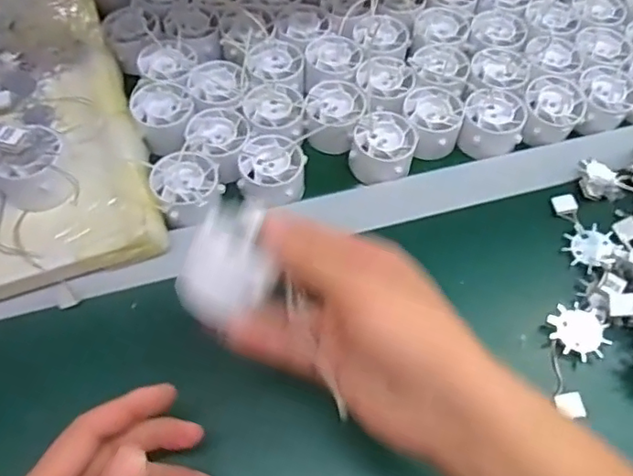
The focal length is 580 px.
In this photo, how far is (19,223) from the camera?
16.02 inches

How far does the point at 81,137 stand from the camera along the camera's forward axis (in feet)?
1.429

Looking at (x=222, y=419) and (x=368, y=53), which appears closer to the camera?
(x=222, y=419)

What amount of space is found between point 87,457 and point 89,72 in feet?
1.084

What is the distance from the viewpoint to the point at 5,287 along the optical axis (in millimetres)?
384

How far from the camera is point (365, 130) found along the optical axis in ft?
1.504

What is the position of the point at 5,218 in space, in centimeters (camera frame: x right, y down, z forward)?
(-21.9, -1.4, 41.0)

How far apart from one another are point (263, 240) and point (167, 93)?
232 mm

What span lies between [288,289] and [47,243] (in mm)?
193

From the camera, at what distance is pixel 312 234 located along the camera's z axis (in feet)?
1.001

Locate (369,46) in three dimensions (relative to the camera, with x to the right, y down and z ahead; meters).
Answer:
(0.046, -0.169, 0.512)

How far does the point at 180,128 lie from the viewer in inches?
18.11

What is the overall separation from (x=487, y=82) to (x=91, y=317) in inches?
14.20

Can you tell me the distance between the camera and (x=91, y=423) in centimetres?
29.5

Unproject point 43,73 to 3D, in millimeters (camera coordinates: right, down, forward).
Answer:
(-230, -138, 490)

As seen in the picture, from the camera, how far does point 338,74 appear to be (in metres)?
0.491

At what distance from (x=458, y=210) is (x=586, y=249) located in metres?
0.096

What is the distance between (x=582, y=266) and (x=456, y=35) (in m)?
0.234

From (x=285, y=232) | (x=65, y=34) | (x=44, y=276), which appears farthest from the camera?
(x=65, y=34)

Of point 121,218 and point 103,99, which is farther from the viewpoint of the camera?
point 103,99

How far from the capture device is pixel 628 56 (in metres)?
0.508

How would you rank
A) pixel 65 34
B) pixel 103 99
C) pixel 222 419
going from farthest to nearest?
pixel 65 34 → pixel 103 99 → pixel 222 419

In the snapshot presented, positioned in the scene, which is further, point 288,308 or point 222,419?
point 222,419
